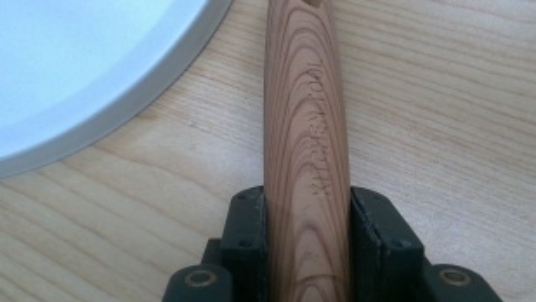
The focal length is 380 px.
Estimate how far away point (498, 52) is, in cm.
12.3
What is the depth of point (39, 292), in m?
0.120
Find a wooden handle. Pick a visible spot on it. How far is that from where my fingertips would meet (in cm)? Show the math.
Where the fingertips would meet: pixel (315, 230), depth ~ 11.2 cm
Wooden handle: pixel (306, 146), depth ~ 9.0 cm
Forward = object depth - fingertip depth = 9.0 - 11.2 = -2.2 cm
Right of the fingertips ~ -0.4 cm
Down from the fingertips ~ -2.1 cm
Total distance = sqrt(forward**2 + right**2 + down**2) = sqrt((-2.2)**2 + (-0.4)**2 + (-2.1)**2) = 3.1 cm
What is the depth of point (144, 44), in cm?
12.3
